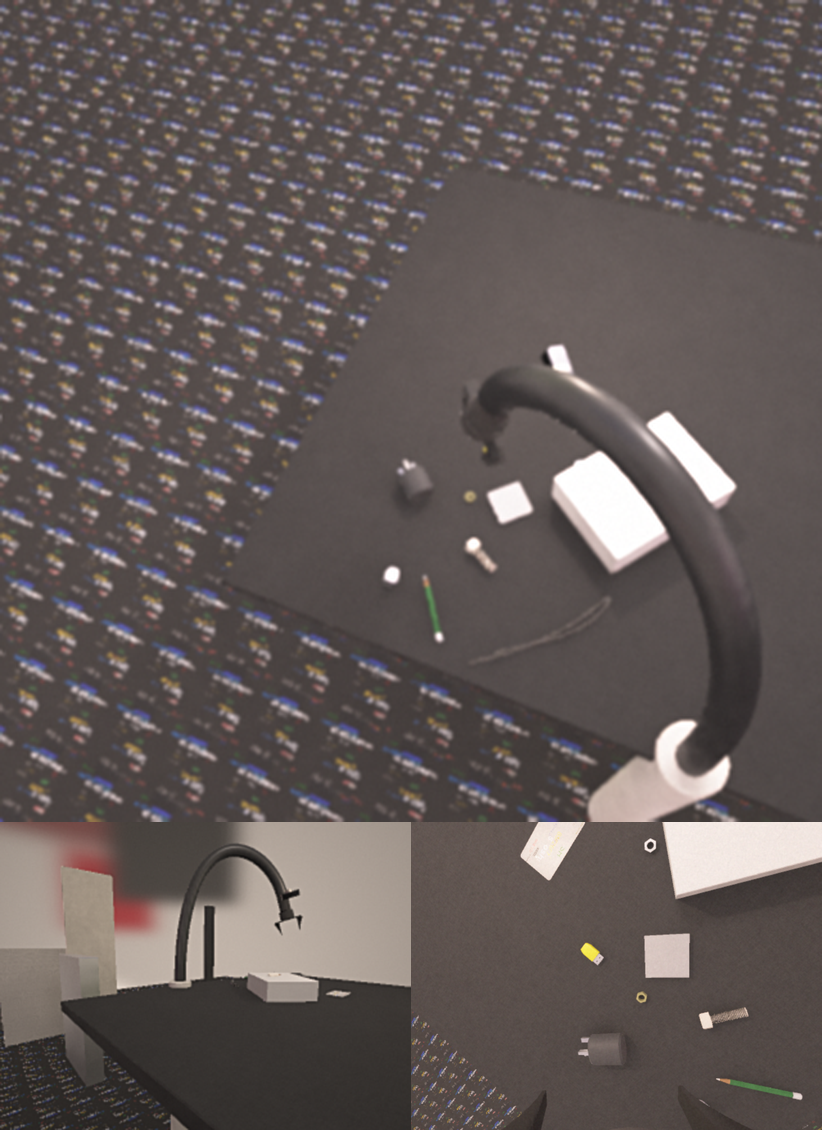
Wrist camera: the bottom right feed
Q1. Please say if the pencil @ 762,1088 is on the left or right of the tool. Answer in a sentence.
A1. The pencil @ 762,1088 lies to the gripper's right.

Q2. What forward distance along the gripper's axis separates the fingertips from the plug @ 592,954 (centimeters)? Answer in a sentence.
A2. Projected onto the approach axis, the distance from the fingertips to the plug @ 592,954 comes to 21.9 cm.

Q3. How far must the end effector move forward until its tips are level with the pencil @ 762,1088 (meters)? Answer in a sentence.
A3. Counting only the direction the gripper points, the pencil @ 762,1088 is ahead of the jaw tips by 0.167 m.

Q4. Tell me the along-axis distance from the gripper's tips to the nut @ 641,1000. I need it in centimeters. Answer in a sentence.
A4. For the fingertips to be even with the nut @ 641,1000, the arm must advance 20.8 cm.

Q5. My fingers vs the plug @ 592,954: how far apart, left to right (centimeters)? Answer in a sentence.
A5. The sideways correction needed to align the end effector with the plug @ 592,954 is 1.1 cm left.

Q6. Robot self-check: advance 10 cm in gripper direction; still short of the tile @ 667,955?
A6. Yep

